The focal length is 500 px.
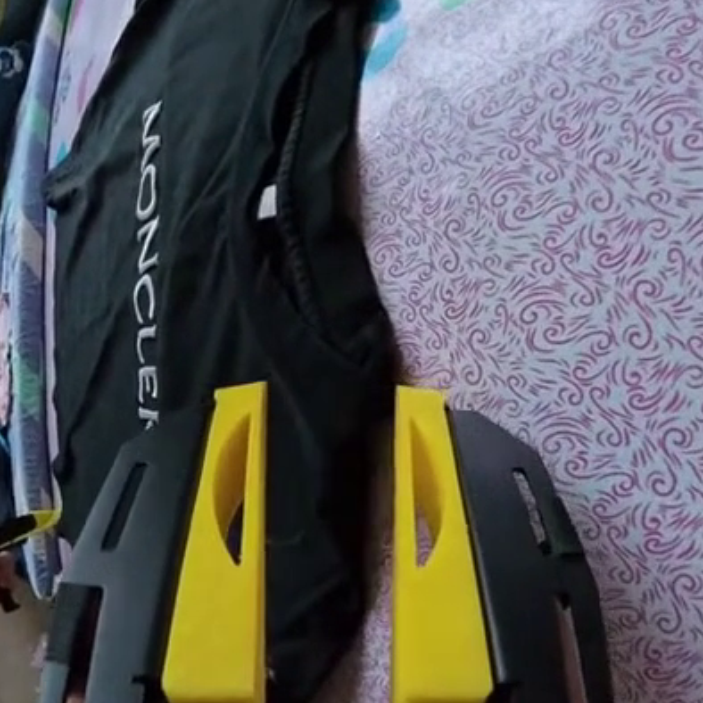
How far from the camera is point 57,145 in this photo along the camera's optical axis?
80.6 cm

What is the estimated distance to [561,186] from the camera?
145 mm

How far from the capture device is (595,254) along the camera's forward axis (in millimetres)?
137

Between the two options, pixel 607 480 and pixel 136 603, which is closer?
pixel 136 603

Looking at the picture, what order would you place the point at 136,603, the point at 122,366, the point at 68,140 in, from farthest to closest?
the point at 68,140, the point at 122,366, the point at 136,603

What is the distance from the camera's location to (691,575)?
0.363 ft

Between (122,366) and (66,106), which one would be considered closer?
(122,366)

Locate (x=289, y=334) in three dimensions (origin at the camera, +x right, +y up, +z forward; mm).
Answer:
(-28, 8, 226)

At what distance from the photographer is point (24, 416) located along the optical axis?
78.1 cm

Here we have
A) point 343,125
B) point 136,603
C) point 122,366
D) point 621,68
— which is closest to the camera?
point 136,603

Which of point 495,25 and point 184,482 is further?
point 495,25

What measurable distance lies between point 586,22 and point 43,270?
96.4 cm

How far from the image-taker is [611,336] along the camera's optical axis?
0.133 metres

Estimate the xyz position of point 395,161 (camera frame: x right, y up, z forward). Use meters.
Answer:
(0.018, 0.077, 0.197)

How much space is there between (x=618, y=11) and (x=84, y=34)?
950mm

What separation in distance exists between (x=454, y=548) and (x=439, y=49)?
0.184 m

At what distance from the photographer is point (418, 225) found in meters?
0.188

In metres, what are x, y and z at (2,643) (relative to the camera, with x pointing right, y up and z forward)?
(-1.945, -1.586, 2.064)

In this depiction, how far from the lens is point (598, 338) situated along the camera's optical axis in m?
0.136

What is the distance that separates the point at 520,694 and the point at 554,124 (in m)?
0.155

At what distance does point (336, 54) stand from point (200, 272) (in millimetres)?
153

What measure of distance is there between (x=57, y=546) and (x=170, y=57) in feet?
2.547

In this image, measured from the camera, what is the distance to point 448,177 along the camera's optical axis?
177mm
